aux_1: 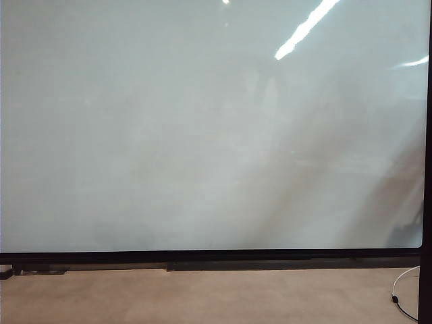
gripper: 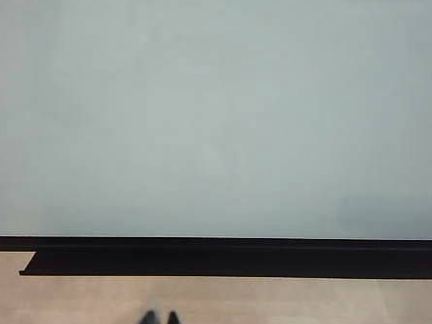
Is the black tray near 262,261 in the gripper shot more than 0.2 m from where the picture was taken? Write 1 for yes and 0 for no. 1
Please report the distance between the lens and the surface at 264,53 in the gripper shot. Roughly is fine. 0.44 m
